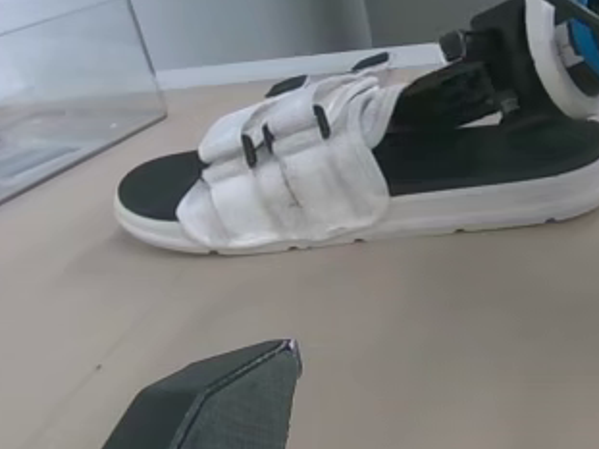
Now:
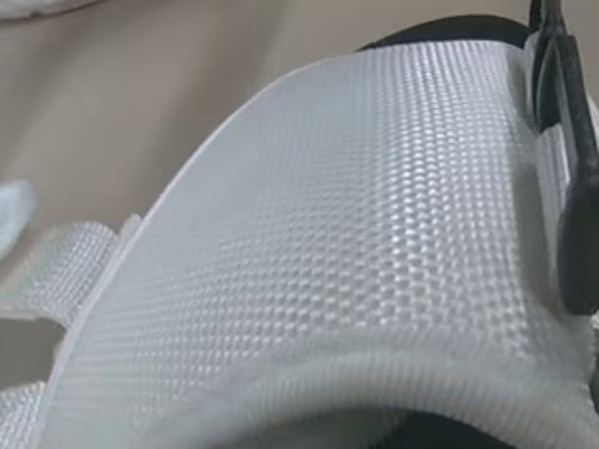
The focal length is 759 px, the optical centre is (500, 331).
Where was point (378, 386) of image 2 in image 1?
out of view
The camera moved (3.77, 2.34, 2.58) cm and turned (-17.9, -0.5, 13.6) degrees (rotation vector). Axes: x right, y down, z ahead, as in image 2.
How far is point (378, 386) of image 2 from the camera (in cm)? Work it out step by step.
Same point in image 1: out of view, so can't triangulate
Estimated depth ≈ 6.2 cm
